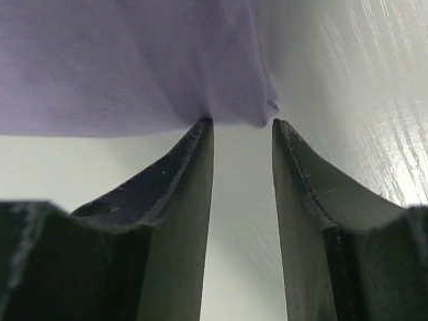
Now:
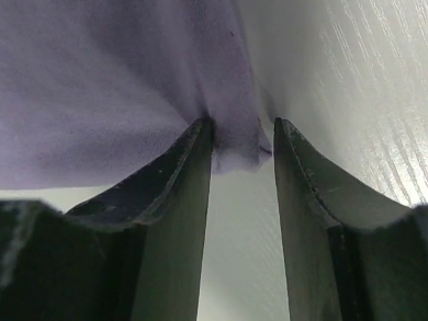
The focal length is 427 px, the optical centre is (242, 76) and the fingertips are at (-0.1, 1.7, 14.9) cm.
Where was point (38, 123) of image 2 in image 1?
[50, 74]
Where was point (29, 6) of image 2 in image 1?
out of view
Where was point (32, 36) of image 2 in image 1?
out of view
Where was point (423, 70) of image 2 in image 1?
out of view
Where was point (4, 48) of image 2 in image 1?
out of view
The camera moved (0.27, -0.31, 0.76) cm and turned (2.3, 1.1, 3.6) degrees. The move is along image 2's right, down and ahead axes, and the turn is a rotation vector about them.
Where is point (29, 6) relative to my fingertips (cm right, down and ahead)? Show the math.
Match in image 1: out of view, so can't triangulate
Depth ≈ 15.0 cm
Right of the camera = (x - centre x) * depth / focal length = (29 - 242) * 15.0 / 427 = -7.5 cm
Down from the camera = (y - centre y) * depth / focal length = (6 - 76) * 15.0 / 427 = -2.5 cm
From the fingertips = (right, down, depth) - fingertips = (-7.5, -2.5, 15.0) - (-0.1, 1.7, 14.9) = (-7.4, -4.2, 0.1) cm
Between the fingers? no
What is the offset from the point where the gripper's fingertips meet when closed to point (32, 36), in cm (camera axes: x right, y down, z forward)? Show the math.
Match in image 1: out of view, so can't triangulate
Depth ≈ 15.5 cm
Right of the camera = (x - centre x) * depth / focal length = (32 - 242) * 15.5 / 427 = -7.6 cm
Down from the camera = (y - centre y) * depth / focal length = (36 - 76) * 15.5 / 427 = -1.5 cm
From the fingertips = (right, down, depth) - fingertips = (-7.6, -1.5, 15.5) - (-0.1, 1.7, 14.9) = (-7.5, -3.2, 0.6) cm
Between the fingers? no
